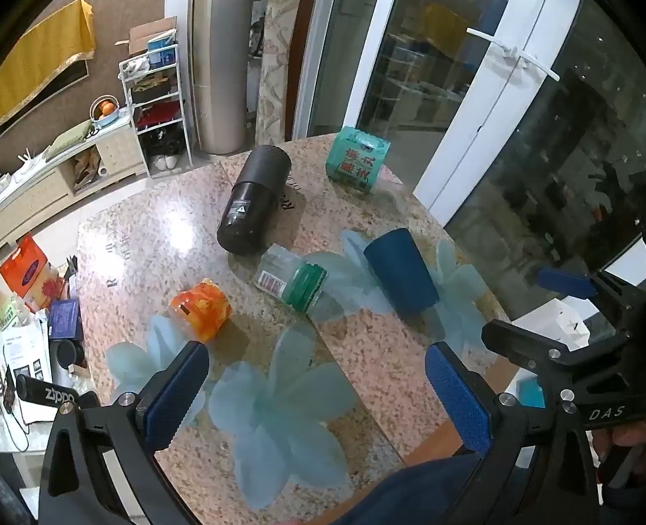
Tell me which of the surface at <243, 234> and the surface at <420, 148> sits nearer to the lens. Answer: the surface at <243, 234>
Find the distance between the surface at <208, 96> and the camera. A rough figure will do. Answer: 1.2 m
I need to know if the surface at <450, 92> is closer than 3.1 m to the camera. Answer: yep
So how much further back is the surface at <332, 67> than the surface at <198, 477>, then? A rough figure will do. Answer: 1.1 m
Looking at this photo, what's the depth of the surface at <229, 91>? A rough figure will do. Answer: 1.2 m
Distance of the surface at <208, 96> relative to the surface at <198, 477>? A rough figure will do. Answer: 1.6 m
